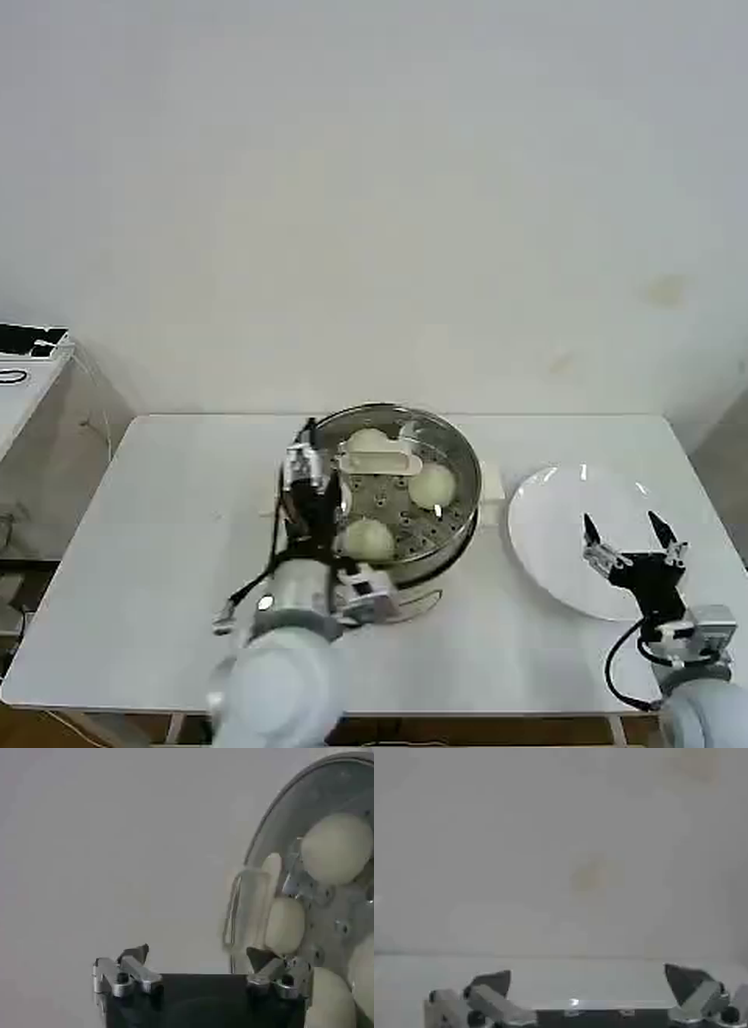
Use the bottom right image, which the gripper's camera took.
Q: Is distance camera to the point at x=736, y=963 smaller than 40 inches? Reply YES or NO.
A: YES
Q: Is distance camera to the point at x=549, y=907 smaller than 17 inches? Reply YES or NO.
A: NO
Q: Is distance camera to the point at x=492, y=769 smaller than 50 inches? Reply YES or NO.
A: YES
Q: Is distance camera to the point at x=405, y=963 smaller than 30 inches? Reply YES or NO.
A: YES
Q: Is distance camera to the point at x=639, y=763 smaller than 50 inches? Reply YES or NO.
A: YES
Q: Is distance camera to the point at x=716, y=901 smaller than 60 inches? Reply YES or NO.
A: YES
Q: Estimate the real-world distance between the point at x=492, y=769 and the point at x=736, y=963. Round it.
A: 20 inches
